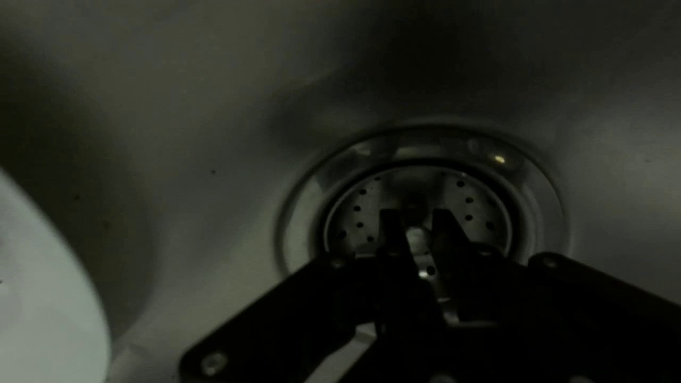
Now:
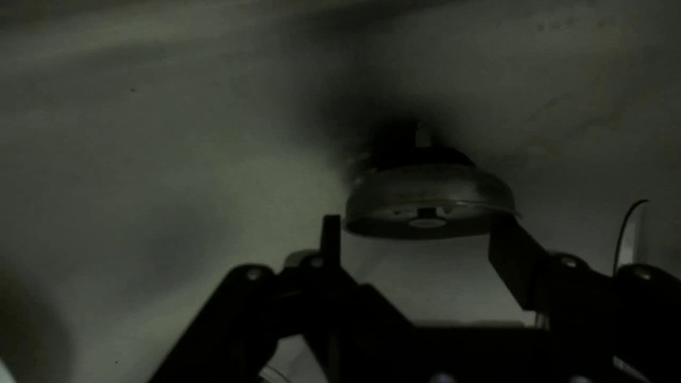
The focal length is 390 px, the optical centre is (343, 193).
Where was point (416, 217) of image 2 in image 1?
moved
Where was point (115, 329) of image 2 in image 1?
[190, 96]
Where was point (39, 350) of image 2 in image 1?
[75, 171]
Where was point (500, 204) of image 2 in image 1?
moved
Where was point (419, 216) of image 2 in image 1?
moved
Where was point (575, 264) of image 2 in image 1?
on the gripper
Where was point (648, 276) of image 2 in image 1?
on the gripper
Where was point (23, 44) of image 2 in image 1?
out of view
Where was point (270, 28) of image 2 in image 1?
out of view
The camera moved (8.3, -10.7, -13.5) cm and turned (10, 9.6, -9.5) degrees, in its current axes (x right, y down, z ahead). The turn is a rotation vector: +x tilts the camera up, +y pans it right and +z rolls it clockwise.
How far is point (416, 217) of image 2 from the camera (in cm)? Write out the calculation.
Match in image 1: it moved, so can't triangulate
Depth ≈ 17.9 cm
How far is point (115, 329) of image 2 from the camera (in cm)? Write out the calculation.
Match in image 1: (190, 96)
Lens distortion: small
Without the rotation = (190, 96) rotated by (-10, -9.6, 9.5) degrees = (130, 131)
Parallax in y = 131 − 329 = -198 px
Pixels from centre = 131 − 193 = -62 px
Depth = (focal length × move down − pixels from centre × move ahead) / parallax = (390 × (-10.7) − (-62) × (-13.5)) / (-198) = (-4173 − 837) / (-198) = -5010 / (-198) = 25.3 cm
